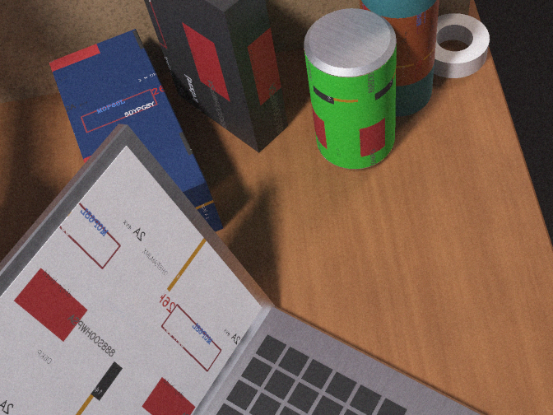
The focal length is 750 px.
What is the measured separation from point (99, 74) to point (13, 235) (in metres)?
0.151

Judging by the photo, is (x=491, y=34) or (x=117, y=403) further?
(x=491, y=34)

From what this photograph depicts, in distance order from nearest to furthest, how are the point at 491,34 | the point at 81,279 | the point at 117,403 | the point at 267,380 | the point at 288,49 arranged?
the point at 81,279
the point at 117,403
the point at 267,380
the point at 288,49
the point at 491,34

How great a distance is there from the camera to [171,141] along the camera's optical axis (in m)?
0.572

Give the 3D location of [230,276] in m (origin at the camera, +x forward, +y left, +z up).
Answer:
(0.515, 0.032, -0.047)

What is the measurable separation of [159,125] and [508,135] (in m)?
0.285

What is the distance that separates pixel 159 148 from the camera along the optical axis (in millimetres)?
570

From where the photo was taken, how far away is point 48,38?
2.136 ft

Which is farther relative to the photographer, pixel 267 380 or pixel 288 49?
pixel 288 49

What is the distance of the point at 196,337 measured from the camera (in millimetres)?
500

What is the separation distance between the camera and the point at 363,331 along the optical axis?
1.792 ft

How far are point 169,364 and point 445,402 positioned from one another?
7.26 inches

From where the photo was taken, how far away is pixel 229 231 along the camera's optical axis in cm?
60.5

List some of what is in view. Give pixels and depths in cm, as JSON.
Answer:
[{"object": "can", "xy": [352, 86], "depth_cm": 52.9}]

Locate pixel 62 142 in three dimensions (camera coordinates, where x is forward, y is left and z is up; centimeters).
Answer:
(67.6, 19.1, 5.8)

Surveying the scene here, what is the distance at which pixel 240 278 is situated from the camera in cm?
52.3

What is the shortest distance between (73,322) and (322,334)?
18.4 cm

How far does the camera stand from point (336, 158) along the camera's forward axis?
61.1 cm
